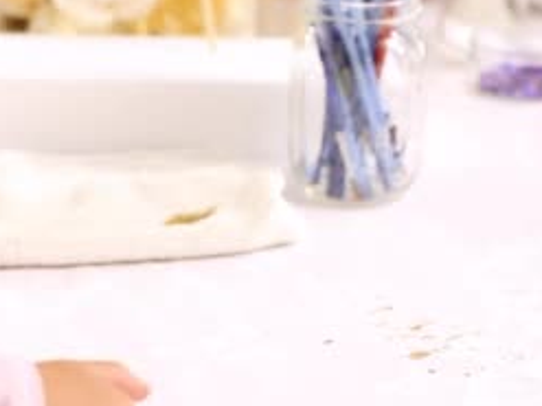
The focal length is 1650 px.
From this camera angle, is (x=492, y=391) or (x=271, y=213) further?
(x=271, y=213)

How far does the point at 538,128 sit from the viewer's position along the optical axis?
1.15 metres

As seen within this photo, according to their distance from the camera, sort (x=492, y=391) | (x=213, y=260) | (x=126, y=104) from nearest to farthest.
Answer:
1. (x=492, y=391)
2. (x=213, y=260)
3. (x=126, y=104)

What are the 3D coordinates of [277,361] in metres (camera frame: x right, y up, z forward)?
(0.00, -0.07, 0.77)

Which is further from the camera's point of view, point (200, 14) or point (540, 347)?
point (200, 14)

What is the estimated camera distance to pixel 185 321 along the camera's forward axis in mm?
820

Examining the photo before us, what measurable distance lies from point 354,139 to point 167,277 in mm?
165

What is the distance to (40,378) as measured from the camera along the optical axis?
63cm

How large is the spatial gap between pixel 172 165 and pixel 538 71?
33cm

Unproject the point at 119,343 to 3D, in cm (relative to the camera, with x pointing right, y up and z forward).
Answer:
(-7, -7, 79)

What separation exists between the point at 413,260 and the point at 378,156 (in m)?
0.10

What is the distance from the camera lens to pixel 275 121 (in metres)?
1.06

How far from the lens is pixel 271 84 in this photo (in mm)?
1060

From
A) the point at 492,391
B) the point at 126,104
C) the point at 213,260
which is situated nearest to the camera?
the point at 492,391

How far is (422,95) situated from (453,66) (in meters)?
0.30

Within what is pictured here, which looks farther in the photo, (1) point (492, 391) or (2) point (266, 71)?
(2) point (266, 71)

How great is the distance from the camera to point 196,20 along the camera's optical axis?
3.98 ft

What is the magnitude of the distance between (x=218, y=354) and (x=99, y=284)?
11 cm

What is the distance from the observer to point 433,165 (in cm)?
106

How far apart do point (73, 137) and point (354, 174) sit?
0.65 ft

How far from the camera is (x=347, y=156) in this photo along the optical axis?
981 mm

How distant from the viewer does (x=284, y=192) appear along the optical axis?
1.00 meters

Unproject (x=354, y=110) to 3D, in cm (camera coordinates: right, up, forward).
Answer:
(5, 5, 98)
